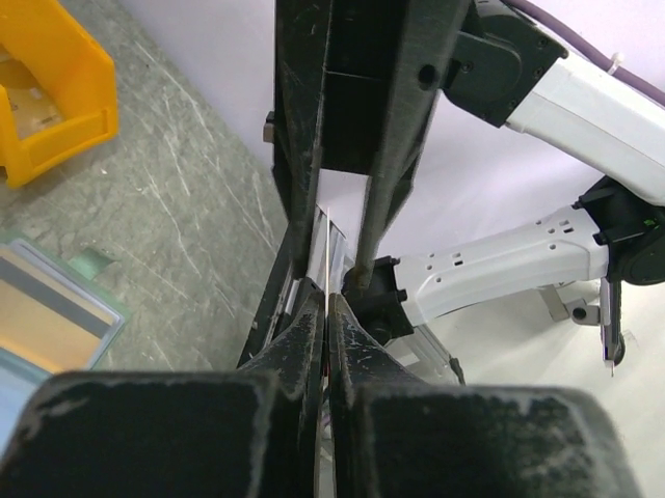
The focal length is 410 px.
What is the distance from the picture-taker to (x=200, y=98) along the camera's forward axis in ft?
1.904

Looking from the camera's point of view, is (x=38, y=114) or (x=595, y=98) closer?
(x=595, y=98)

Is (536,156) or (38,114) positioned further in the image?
(536,156)

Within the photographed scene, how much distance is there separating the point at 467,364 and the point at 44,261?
1.071 m

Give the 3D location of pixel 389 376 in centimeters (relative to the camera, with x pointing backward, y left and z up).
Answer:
(-7.7, -1.1, -2.4)

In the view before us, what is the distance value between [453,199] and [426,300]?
1.123ft

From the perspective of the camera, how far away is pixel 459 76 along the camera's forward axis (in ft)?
0.774

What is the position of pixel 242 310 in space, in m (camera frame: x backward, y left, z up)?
(-0.447, 0.098, -0.065)

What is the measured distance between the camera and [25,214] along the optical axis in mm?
301

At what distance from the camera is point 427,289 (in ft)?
1.329

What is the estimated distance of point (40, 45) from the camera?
1.084ft

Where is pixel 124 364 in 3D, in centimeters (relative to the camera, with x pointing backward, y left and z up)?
(-31.0, 15.9, -8.7)

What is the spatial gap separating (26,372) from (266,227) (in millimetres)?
350

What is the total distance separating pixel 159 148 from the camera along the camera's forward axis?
45.8 centimetres

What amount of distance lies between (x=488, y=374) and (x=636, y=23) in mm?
901

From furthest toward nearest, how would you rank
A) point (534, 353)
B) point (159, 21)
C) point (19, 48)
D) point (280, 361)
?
point (534, 353)
point (159, 21)
point (19, 48)
point (280, 361)

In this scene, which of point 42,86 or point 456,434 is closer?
point 456,434

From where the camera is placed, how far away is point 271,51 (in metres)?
0.582

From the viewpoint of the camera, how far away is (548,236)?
38.3 centimetres

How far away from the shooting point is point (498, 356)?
110.9cm

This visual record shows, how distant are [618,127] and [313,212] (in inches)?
10.07

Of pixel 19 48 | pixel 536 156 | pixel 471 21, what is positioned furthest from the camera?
pixel 536 156

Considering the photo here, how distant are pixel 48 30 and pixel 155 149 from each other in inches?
5.80
